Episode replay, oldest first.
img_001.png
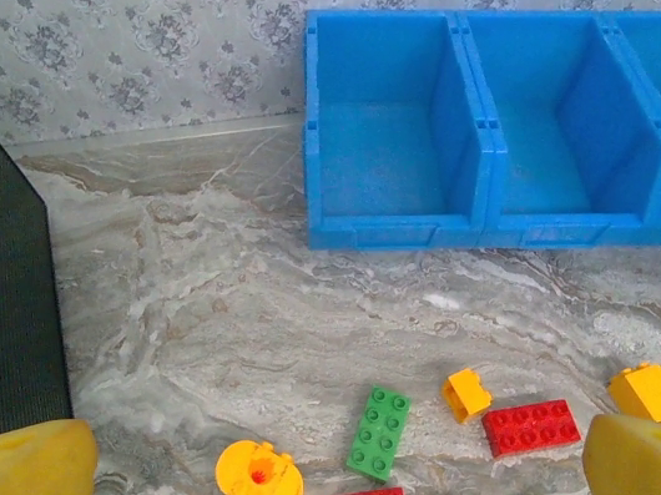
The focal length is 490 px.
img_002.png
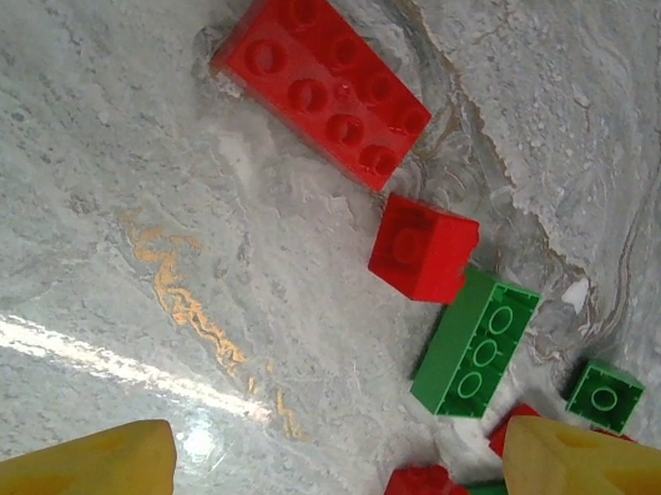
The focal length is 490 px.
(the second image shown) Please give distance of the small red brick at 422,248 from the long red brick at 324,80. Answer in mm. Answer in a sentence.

A straight line from the small red brick at 422,248 to the long red brick at 324,80 would be 65 millimeters long.

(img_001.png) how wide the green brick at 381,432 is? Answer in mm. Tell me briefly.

The green brick at 381,432 has a width of 31 millimeters.

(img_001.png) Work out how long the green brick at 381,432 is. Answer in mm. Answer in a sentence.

Along its longest axis, the green brick at 381,432 measures 64 millimeters.

